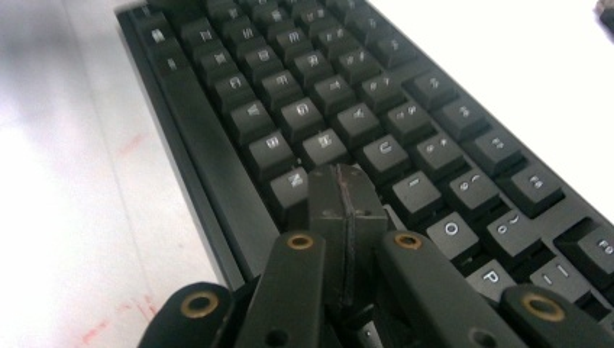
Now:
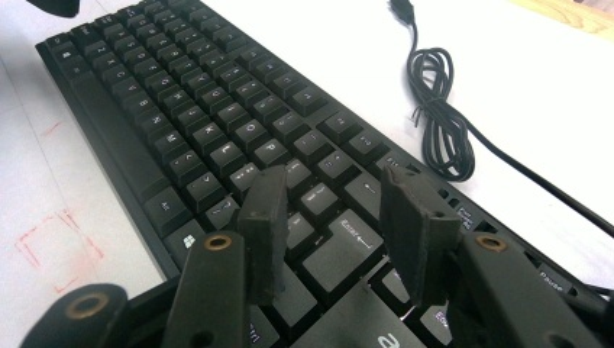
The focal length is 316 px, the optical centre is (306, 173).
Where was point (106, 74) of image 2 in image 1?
[212, 77]
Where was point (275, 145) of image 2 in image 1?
[500, 275]
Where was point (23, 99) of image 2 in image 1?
[95, 89]
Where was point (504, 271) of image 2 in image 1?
on the gripper
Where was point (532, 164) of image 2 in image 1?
out of view
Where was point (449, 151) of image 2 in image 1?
out of view
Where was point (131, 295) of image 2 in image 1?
out of view
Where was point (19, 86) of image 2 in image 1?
[91, 67]
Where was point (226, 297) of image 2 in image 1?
on the gripper
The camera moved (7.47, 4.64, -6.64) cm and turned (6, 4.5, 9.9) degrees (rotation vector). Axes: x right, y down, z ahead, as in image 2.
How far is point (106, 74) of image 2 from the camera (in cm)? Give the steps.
Same point in image 1: (212, 77)
Lens distortion: small
Corrected for the turn = (212, 77) rotated by (-6, -4.5, -9.9) degrees = (174, 129)
Disparity in x = 174 - 106 = 68 px
Pixels from centre = 174 - 306 = -132 px
Depth = (focal length × move right - pixels from centre × move ahead) / disparity = (316 × 7.47 - (-132) × (-6.64)) / 68 = (2360.52 - 876.48) / 68 = 1484.04 / 68 = 21.8 cm
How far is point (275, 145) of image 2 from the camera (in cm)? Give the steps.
Same point in image 1: (500, 275)
Lens distortion: small
Corrected for the turn = (500, 275) rotated by (-6, -4.5, -9.9) degrees = (490, 274)
Disparity in x = 490 - 275 = 215 px
Pixels from centre = 490 - 306 = 184 px
Depth = (focal length × move right - pixels from centre × move ahead) / disparity = (316 × 7.47 - 184 × (-6.64)) / 215 = (2360.52 - (-1221.76)) / 215 = 3582.28 / 215 = 16.7 cm
